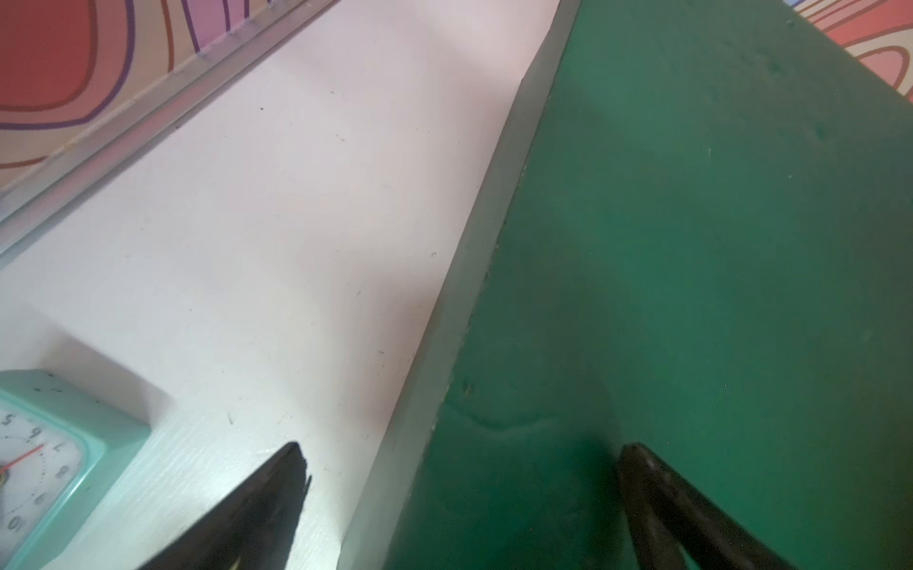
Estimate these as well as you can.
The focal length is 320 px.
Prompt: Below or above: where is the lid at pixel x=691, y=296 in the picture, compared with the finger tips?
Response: Above

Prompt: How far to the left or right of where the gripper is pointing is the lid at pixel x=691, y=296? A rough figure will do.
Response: Right by 0.08 meters

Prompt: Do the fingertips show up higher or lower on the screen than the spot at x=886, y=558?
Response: Higher

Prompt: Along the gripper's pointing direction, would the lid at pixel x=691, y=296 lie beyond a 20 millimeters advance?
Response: Yep

